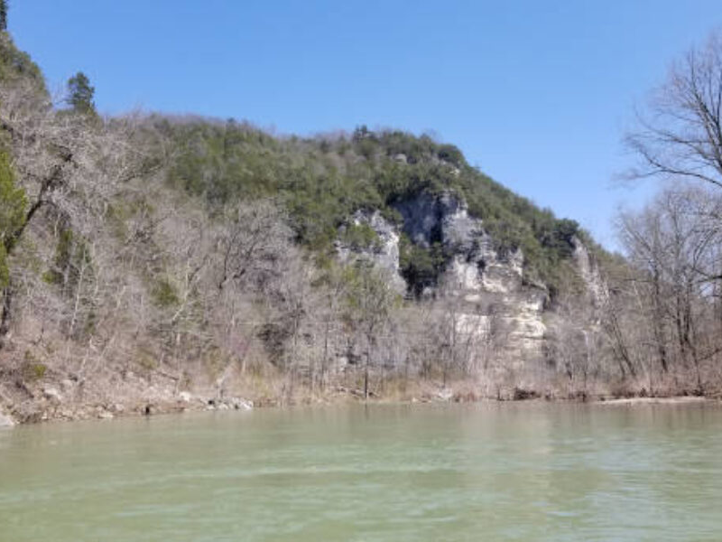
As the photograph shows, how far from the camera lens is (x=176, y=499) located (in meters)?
6.82

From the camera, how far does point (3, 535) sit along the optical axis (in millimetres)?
5188

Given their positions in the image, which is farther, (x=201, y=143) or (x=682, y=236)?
(x=201, y=143)

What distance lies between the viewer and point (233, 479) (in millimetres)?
8260

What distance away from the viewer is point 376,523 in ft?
18.4

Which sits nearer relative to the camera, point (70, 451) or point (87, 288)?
point (70, 451)

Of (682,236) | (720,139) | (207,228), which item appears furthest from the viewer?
(207,228)

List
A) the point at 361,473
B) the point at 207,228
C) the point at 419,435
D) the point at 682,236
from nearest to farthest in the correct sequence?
1. the point at 361,473
2. the point at 419,435
3. the point at 682,236
4. the point at 207,228

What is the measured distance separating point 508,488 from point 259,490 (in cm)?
262

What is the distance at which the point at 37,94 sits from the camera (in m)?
24.7

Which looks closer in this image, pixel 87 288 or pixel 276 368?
pixel 87 288

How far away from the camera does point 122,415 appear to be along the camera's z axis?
2250cm

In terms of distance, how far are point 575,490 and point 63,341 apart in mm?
22384

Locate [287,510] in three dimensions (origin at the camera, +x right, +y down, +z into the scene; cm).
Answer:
(-66, 216, 620)

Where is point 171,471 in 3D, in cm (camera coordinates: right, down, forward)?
(-248, 262, 897)

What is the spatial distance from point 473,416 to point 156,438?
39.4ft

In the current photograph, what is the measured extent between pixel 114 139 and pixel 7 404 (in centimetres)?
890

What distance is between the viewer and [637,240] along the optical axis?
3137cm

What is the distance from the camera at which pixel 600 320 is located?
3406cm

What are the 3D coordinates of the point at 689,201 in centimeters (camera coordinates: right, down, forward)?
(1160, -244, 2484)

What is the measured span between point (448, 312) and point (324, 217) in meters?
17.3

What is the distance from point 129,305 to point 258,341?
52.9ft

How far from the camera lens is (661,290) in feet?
102
